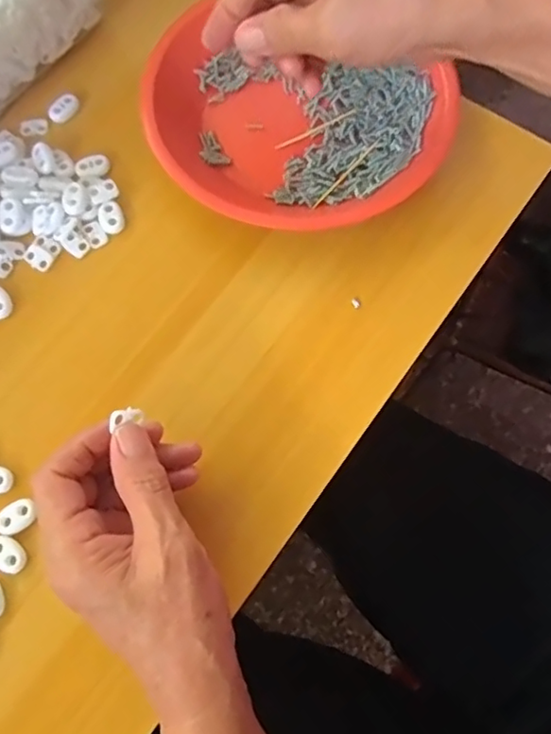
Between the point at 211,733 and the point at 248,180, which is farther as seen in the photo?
the point at 248,180

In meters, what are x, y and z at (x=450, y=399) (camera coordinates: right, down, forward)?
(0.264, 0.049, 0.891)

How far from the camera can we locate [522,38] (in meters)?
0.291

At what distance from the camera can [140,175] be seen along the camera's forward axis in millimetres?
385

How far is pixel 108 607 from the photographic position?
0.239 meters

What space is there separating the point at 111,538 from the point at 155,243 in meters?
0.192

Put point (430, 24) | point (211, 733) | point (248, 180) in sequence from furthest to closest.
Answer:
point (248, 180) → point (430, 24) → point (211, 733)

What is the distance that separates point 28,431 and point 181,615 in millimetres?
152

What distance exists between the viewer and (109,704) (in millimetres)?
300

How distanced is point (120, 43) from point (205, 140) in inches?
4.27

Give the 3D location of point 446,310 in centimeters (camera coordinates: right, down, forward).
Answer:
(10.5, -3.4, 36.4)

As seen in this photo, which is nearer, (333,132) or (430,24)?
(430,24)

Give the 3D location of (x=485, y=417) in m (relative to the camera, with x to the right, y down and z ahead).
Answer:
(0.313, 0.075, 0.881)

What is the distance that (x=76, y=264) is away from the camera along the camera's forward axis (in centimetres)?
36.8

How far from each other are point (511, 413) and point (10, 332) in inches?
29.40

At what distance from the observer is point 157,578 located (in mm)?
240

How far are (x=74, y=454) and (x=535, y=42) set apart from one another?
11.53 inches

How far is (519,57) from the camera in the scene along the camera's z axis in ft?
0.991

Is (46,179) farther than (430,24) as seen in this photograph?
Yes

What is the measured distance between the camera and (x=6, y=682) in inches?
11.48

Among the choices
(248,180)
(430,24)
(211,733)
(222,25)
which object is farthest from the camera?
(248,180)

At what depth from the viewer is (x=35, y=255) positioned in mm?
366

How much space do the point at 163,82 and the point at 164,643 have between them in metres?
0.338
